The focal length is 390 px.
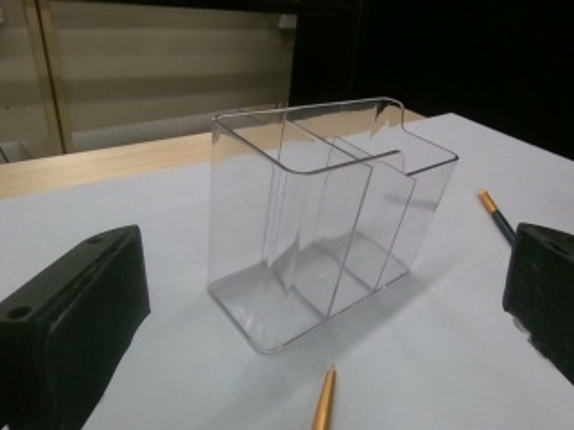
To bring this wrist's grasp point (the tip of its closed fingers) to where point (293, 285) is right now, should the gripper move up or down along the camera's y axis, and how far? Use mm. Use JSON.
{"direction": "down", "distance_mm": 24}

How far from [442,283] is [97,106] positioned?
1.43 meters

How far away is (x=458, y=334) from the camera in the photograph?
0.730ft

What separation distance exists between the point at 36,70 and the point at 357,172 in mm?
1369

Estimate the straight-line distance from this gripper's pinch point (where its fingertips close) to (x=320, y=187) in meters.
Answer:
0.04

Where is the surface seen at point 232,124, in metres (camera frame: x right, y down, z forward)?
(-0.025, -0.041, 0.176)

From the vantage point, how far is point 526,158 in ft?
1.59

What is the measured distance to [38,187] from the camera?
0.32 meters

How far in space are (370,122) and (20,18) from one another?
1.27 meters

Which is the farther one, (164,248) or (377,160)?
(164,248)

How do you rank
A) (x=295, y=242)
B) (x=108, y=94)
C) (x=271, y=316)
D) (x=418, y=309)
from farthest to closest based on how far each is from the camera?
(x=108, y=94) → (x=418, y=309) → (x=271, y=316) → (x=295, y=242)

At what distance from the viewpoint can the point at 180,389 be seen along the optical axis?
17.0cm

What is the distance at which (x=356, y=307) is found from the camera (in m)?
0.23

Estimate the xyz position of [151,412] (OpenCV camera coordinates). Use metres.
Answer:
(-0.056, 0.082, 0.159)

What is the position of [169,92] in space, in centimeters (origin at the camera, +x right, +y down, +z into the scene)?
(-46.4, -48.5, 153.3)

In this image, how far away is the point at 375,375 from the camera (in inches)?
7.54

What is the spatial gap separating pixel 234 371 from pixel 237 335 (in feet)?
0.07

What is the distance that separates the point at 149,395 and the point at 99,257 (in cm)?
12.0

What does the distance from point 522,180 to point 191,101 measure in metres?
1.43

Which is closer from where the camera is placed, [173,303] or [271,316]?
[271,316]

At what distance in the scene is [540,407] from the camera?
7.46 inches

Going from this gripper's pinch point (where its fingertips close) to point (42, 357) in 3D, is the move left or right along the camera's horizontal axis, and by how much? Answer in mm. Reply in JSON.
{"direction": "left", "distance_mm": 45}

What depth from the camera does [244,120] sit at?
0.594 ft

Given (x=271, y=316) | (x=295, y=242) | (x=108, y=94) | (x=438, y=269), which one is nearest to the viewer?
(x=295, y=242)

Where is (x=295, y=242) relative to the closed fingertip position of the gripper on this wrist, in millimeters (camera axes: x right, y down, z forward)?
(-6, 4, 43)

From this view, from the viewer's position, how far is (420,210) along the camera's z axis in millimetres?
216
